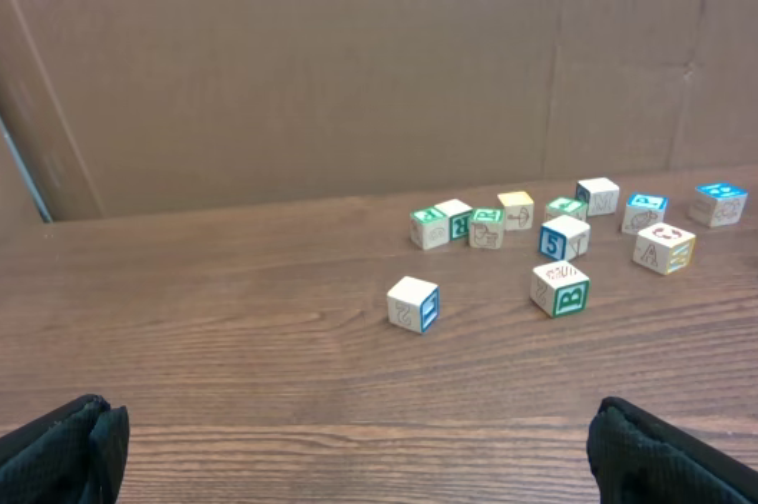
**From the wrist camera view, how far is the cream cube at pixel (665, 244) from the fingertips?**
396 mm

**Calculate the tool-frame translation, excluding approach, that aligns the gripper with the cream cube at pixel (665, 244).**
right 269 mm, down 85 mm

